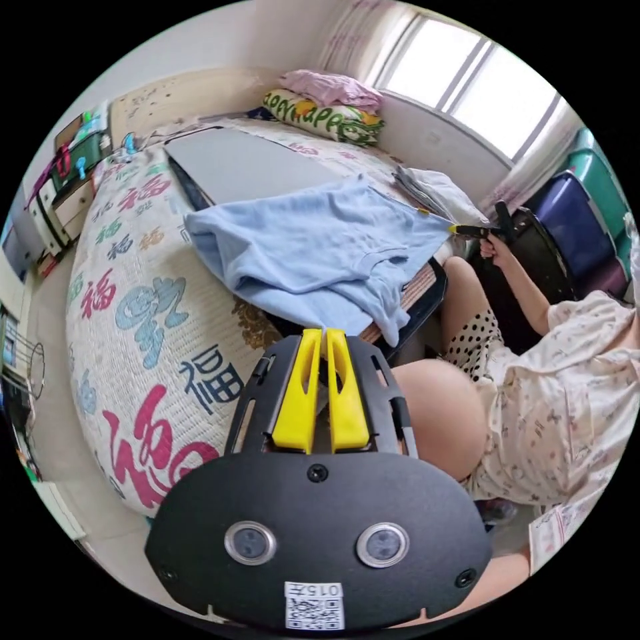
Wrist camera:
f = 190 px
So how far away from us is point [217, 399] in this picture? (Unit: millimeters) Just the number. 264
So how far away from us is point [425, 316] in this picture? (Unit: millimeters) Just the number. 462
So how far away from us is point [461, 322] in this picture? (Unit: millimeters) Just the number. 562
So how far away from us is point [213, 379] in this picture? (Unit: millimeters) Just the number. 274
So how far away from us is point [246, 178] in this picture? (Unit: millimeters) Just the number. 487
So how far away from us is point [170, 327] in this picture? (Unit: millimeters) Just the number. 286
